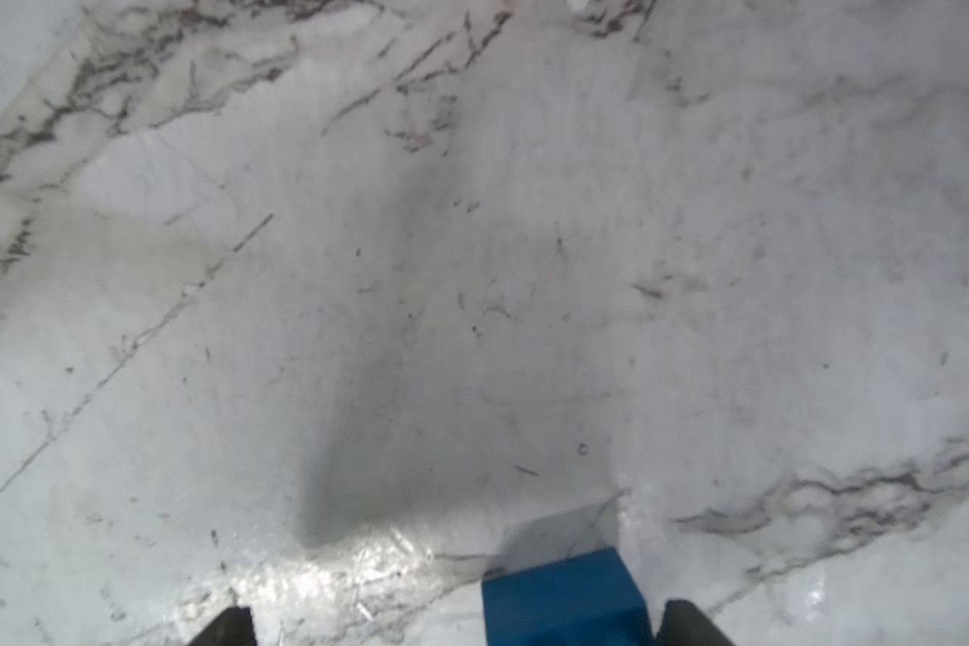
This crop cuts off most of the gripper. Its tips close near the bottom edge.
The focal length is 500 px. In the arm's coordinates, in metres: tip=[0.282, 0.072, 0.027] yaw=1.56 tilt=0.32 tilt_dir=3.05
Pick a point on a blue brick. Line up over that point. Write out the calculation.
Blue brick: at (569, 627)
Spot straight below the gripper: (455, 578)
Offset right in the image ≈ 0.021 m
Offset up in the image ≈ 0.002 m
Image right, in the arm's axes = (cos(yaw), sin(yaw)) = (cos(1.56), sin(1.56)) = (0.011, 1.000)
Image up, in the arm's axes = (-sin(yaw), cos(yaw)) = (-1.000, 0.011)
Move = offset right × image right + offset up × image up = 0.021 × (0.011, 1.000) + 0.002 × (-1.000, 0.011) = (-0.002, 0.021) m
Goal = tip + move = (0.282, 0.072) + (-0.002, 0.021) = (0.280, 0.093) m
Length of the move = √((-0.002)² + 0.021²) = 0.021 m
Lined up before the move (within 0.02 m)? 0.021 ≥ 0.02, so no
